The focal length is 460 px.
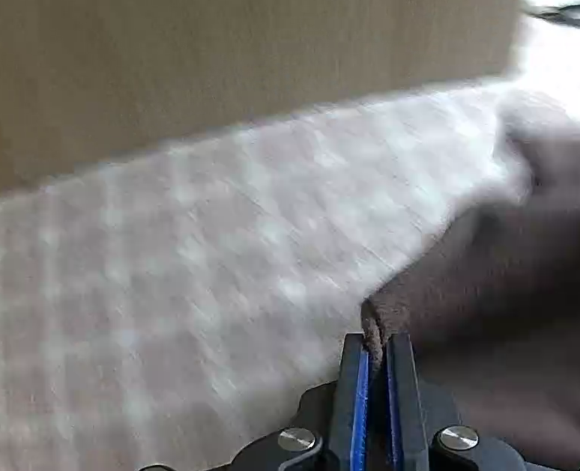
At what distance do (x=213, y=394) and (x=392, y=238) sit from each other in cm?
13.7

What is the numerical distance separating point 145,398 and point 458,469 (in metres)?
0.208

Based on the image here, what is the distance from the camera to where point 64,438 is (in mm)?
229

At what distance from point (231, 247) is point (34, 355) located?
0.485 feet

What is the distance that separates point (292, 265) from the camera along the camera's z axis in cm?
26.7

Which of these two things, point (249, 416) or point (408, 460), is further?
point (249, 416)

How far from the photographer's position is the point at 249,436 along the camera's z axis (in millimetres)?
223

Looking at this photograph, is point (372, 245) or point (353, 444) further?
point (372, 245)

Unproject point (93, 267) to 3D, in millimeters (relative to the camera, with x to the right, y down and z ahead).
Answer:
(-128, 21, 279)

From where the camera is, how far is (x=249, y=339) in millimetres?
248

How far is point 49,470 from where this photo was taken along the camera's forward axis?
220 millimetres

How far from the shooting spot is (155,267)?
27.5cm

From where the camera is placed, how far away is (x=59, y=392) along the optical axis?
242mm

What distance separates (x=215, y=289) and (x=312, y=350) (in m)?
0.066

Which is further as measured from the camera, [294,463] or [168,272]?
[168,272]

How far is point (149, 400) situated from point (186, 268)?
81mm

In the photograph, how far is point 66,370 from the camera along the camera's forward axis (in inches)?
9.77

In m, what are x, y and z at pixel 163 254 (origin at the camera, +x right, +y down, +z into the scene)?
(-0.079, 0.012, 0.279)

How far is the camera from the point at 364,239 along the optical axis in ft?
0.888

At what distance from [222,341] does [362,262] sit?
91 millimetres

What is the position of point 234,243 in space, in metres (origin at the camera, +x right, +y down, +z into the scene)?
(-0.034, 0.005, 0.277)
